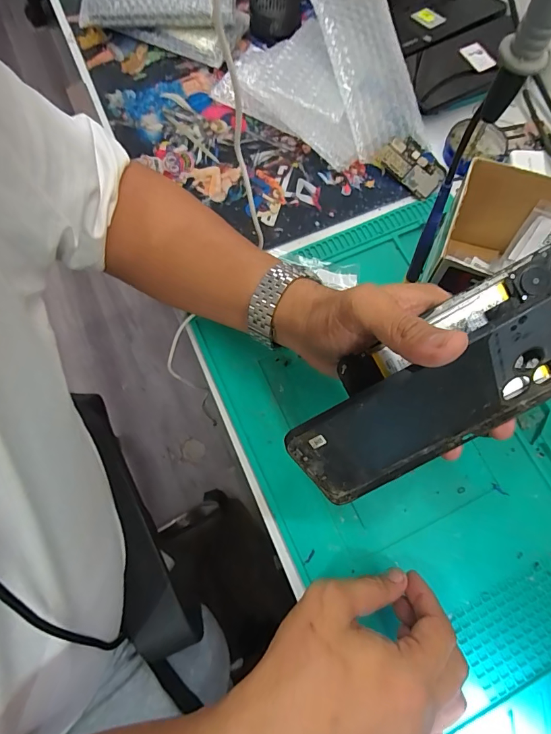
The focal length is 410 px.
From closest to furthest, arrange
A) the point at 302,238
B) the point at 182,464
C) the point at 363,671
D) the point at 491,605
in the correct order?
the point at 363,671 → the point at 491,605 → the point at 302,238 → the point at 182,464

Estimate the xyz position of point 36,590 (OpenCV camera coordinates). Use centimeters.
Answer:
(-14.4, 13.8, 25.9)

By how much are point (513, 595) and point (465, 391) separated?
0.631 ft

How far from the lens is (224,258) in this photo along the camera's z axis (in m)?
0.315

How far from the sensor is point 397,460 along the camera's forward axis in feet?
0.816

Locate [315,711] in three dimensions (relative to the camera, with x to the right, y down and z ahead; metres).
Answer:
(0.021, 0.172, 0.196)

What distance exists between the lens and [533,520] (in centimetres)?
31.0

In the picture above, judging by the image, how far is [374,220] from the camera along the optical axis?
413 mm

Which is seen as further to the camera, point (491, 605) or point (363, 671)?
point (491, 605)

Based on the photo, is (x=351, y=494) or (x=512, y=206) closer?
(x=351, y=494)

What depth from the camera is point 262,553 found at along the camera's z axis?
3.383 feet

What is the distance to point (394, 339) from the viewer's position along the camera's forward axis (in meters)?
0.208

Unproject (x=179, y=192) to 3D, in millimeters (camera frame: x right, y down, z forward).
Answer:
(-76, -141, 347)

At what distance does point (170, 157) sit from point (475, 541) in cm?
47.0

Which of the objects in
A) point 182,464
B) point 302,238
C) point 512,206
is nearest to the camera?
point 512,206

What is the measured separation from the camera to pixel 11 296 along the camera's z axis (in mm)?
244

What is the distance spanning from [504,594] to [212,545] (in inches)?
34.26

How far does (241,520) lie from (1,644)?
85.0cm

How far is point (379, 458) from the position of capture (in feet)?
0.800

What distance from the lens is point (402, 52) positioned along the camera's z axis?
17.16 inches

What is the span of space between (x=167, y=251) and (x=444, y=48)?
40.5 centimetres

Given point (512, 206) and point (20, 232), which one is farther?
point (512, 206)

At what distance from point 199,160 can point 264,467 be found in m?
0.334
